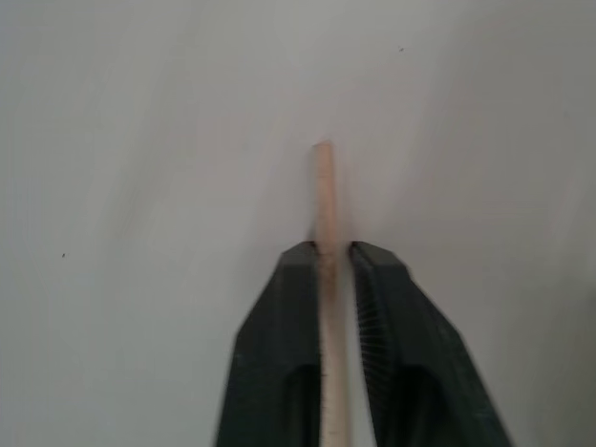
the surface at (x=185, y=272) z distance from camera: 10.8 cm
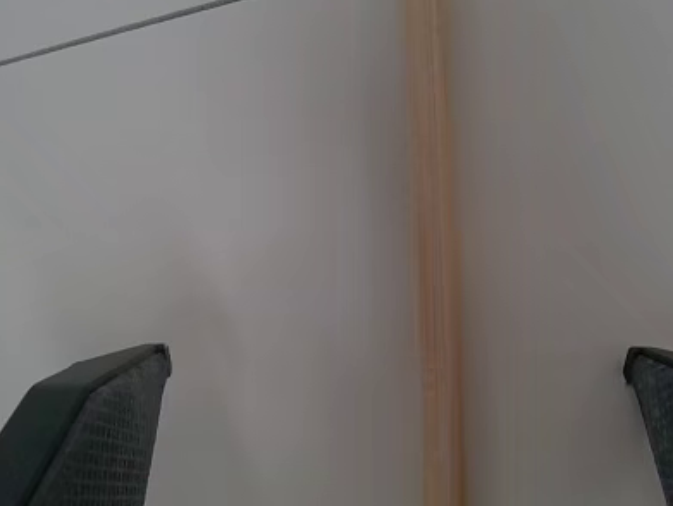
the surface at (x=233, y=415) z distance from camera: 10.9 cm
